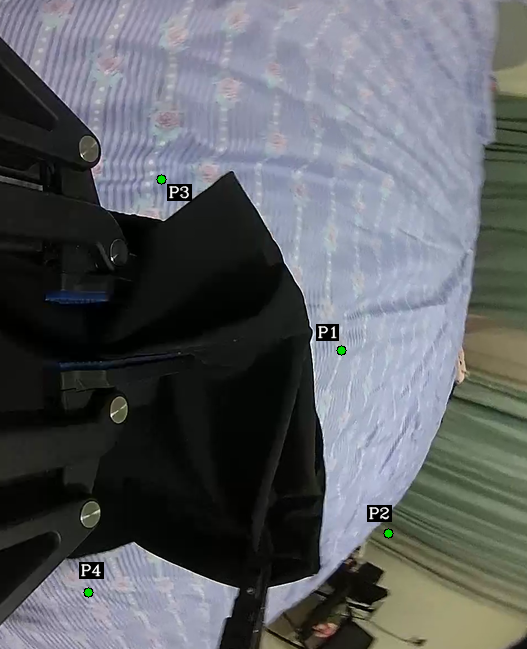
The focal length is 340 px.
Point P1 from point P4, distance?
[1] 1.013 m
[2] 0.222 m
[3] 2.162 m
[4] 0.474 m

4

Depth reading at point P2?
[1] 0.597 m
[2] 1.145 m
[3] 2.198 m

3

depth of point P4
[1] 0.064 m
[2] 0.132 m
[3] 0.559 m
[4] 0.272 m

4

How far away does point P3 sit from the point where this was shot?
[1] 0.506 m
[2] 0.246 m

2

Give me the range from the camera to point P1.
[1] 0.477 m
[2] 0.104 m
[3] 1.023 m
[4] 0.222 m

1

